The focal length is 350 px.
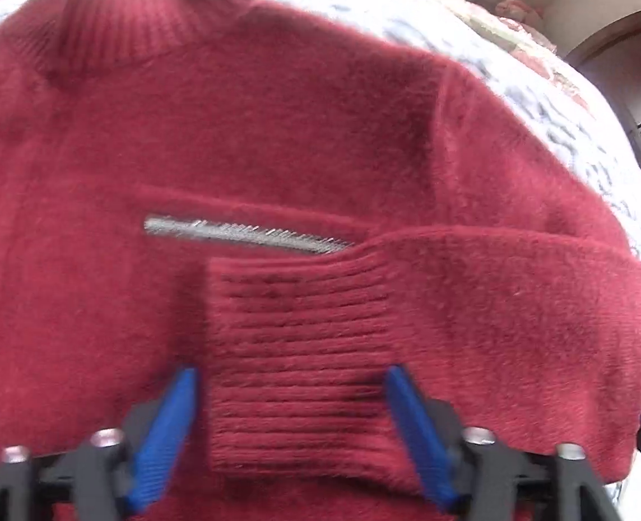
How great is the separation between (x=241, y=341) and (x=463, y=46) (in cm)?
19.3

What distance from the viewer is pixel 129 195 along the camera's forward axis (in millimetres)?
111

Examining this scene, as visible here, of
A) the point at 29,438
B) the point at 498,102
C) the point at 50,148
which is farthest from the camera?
the point at 498,102

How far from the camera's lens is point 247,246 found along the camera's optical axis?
117mm

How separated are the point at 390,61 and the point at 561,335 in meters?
0.134

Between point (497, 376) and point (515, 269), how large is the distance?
4.3cm

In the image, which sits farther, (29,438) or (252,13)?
(252,13)

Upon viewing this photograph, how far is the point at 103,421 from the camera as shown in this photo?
8.9cm

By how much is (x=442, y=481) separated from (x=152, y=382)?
92 mm

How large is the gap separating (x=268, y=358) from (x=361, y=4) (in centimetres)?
18.0

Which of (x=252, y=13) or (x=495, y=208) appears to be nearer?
(x=252, y=13)

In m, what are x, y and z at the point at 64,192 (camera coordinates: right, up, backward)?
(-0.098, 0.028, -0.104)

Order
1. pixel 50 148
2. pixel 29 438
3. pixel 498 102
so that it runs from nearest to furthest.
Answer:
pixel 29 438 < pixel 50 148 < pixel 498 102

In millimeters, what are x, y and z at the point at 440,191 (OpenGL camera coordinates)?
(49, 28, -133)

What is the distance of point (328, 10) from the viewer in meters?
0.138

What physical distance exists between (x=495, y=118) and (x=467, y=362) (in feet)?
0.364

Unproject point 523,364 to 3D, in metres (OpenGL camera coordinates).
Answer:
(0.083, -0.040, -0.117)

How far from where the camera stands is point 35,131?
102mm

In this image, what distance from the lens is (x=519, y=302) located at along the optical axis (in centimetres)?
12.4

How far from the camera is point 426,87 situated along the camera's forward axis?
0.397 ft

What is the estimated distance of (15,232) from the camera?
9.4 centimetres

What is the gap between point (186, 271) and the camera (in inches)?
4.36
